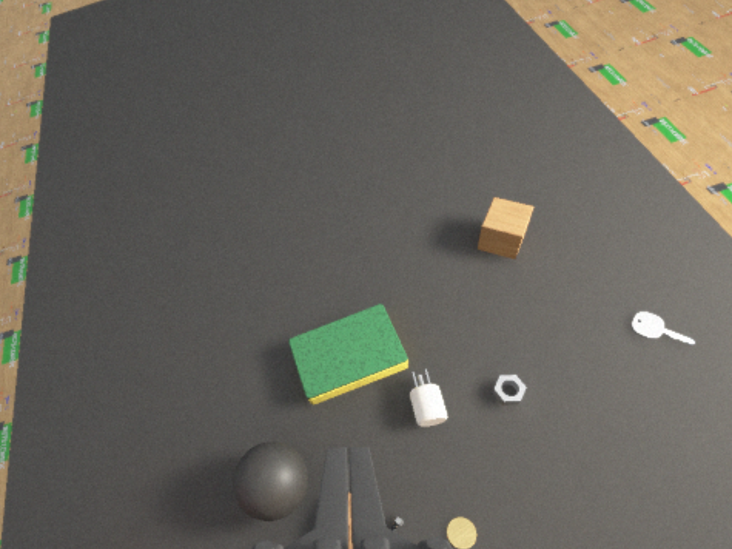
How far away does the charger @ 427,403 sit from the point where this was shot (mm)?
The depth is 413 mm.
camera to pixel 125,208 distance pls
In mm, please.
Approximately 638 mm.
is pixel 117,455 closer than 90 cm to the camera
Yes
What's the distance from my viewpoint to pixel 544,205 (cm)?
56.0 cm, roughly.
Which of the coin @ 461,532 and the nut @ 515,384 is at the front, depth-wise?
That would be the coin.
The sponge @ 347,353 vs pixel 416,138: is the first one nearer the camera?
Yes
